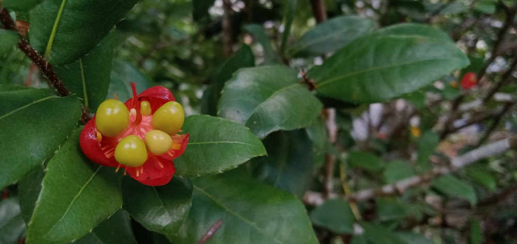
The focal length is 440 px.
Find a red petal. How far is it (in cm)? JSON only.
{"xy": [153, 172], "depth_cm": 11.2}
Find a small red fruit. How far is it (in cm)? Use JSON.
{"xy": [138, 135], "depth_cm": 11.3}
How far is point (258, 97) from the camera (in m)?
0.14
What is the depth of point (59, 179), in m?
0.10
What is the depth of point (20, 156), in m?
0.10
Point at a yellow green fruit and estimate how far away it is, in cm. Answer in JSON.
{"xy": [111, 117], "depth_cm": 10.3}
